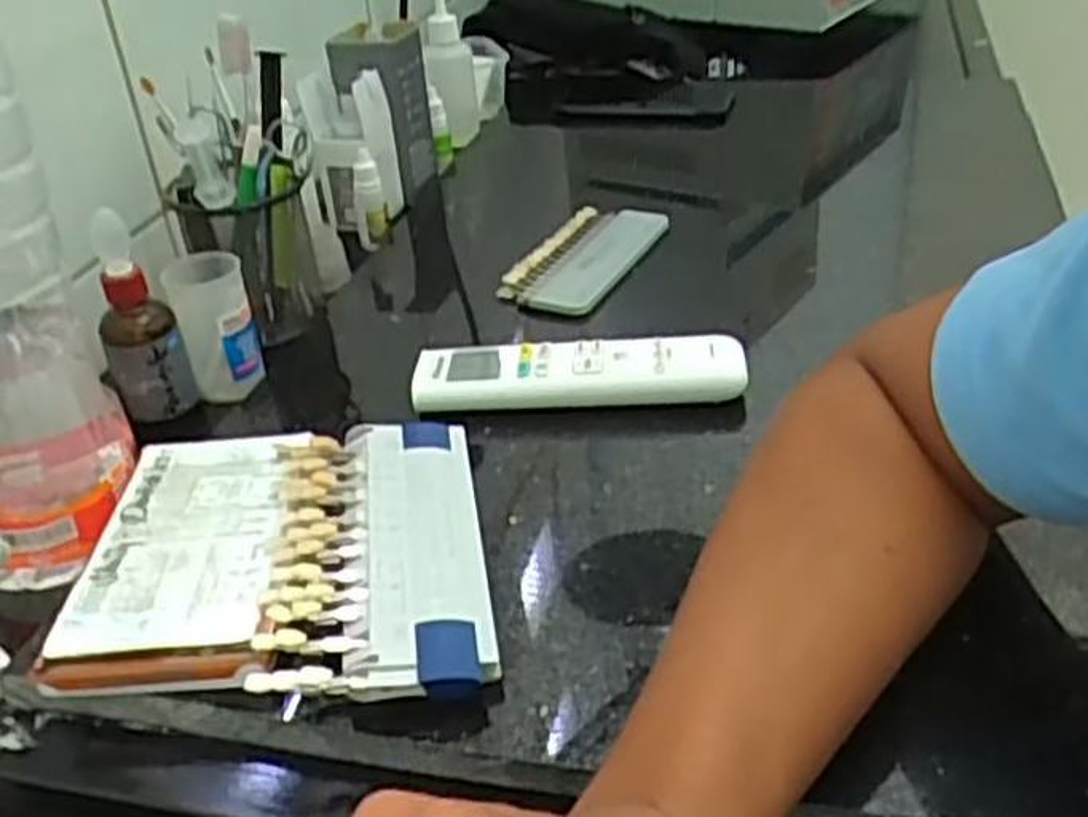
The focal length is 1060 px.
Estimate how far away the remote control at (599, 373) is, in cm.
57.5
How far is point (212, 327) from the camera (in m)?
0.616
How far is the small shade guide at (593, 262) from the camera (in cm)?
72.2
